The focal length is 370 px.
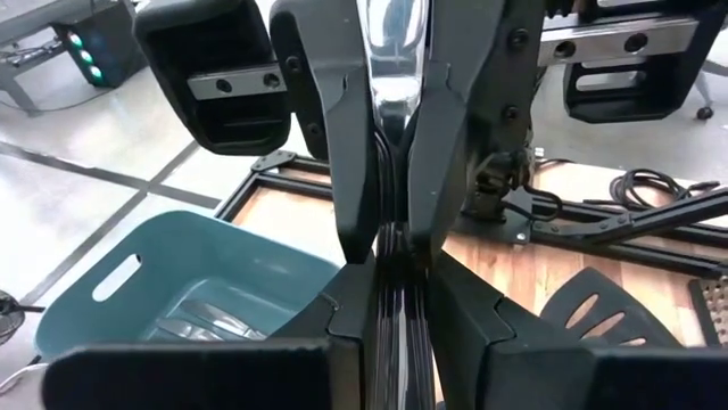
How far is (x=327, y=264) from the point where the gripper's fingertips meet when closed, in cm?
25.2

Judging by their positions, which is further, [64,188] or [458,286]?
[64,188]

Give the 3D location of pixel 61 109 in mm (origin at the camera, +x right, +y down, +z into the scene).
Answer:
(-2120, -681, 2534)

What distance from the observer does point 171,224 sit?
0.435 meters

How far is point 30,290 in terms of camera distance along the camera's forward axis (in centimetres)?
150.1

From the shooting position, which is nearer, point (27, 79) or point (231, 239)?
point (231, 239)

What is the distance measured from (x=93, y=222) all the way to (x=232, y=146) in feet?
6.635

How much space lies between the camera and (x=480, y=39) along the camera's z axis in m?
0.093

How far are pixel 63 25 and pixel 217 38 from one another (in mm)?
3095

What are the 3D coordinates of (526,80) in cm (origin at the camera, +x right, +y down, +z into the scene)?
(4.7, -3.7, 10.8)

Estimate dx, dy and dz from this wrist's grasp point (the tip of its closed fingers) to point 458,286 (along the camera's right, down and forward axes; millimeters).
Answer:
(10, -2, -30)

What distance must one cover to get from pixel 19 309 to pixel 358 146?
1523mm

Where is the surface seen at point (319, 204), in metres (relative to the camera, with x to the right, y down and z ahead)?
(-0.070, -0.005, 0.543)

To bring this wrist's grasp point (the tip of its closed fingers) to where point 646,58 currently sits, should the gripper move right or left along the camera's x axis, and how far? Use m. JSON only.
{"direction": "right", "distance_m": 0.085}

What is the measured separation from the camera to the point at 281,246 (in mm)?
382

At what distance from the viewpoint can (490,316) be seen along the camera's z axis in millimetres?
67

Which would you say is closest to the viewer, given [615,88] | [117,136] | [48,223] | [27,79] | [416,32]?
[416,32]

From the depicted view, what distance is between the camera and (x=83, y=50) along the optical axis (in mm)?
2422

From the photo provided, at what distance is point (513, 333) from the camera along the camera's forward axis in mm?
61

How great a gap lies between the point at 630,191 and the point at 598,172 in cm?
6.0

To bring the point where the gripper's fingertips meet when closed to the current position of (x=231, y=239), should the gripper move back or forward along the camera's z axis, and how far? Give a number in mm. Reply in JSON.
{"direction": "forward", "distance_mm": 321}

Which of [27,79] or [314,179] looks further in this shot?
[27,79]

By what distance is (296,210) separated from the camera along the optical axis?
0.540 m

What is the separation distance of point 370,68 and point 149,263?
1.379ft

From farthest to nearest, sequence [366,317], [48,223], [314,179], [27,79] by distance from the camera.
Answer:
[27,79] > [48,223] > [314,179] > [366,317]

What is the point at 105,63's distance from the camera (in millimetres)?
2541

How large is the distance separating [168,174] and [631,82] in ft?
7.024
